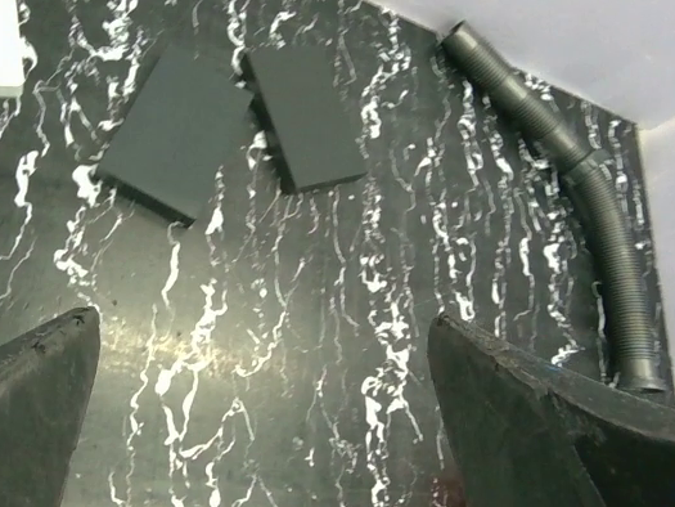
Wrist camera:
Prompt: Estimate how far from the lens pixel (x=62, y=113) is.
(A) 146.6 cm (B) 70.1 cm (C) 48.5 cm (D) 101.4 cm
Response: C

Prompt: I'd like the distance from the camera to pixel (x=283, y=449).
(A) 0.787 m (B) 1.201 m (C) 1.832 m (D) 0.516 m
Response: D

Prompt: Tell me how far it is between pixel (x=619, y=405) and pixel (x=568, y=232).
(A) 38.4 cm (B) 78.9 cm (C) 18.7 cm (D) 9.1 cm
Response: B

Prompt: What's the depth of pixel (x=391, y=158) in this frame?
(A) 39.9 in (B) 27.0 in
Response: B

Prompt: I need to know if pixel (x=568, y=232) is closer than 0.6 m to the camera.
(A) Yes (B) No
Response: B

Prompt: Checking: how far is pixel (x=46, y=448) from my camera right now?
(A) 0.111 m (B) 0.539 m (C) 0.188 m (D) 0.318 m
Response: A

